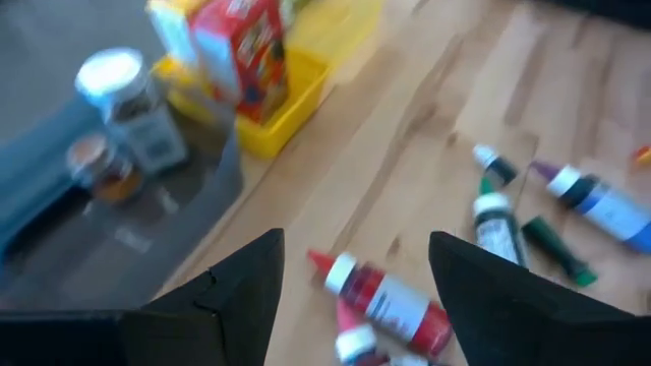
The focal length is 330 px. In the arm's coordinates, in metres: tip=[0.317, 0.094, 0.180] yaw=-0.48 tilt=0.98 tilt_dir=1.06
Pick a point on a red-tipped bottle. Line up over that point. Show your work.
Red-tipped bottle: at (394, 305)
Spot straight below the gripper: (332, 344)
Offset right in the image ≈ 0.042 m
Offset up in the image ≈ 0.019 m
Image right, in the arm's axes = (cos(yaw), sin(yaw)) = (cos(-0.48), sin(-0.48)) = (0.887, -0.462)
Image up, in the arm's axes = (-sin(yaw), cos(yaw)) = (0.462, 0.887)
Move = offset right · image right + offset up · image up = 0.042 · (0.887, -0.462) + 0.019 · (0.462, 0.887) = (0.046, -0.003) m
Goal = tip + move = (0.317, 0.094) + (0.046, -0.003) = (0.363, 0.091) m
Length of the move = √(0.046² + (-0.003)²) = 0.046 m
Already lined up (within 0.02 m)? 0.046 ≥ 0.02, so no
